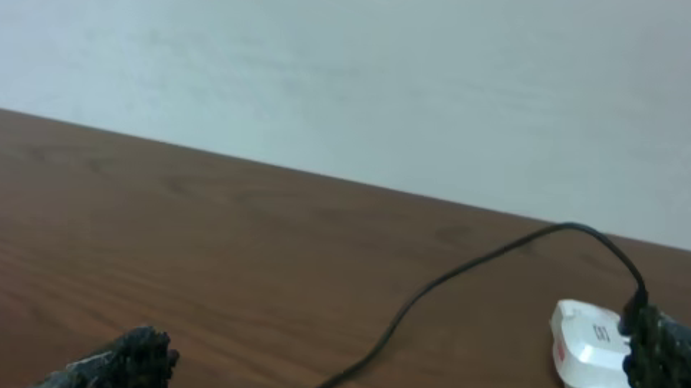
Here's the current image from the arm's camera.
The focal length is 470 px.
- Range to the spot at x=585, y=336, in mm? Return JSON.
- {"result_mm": 311}
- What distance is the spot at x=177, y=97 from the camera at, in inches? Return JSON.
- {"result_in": 26}
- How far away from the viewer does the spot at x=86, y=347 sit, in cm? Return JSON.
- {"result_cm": 35}
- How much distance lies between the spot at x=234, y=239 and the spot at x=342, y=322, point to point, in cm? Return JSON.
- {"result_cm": 16}
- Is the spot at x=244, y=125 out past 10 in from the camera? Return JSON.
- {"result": true}
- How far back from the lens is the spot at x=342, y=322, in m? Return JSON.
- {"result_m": 0.39}
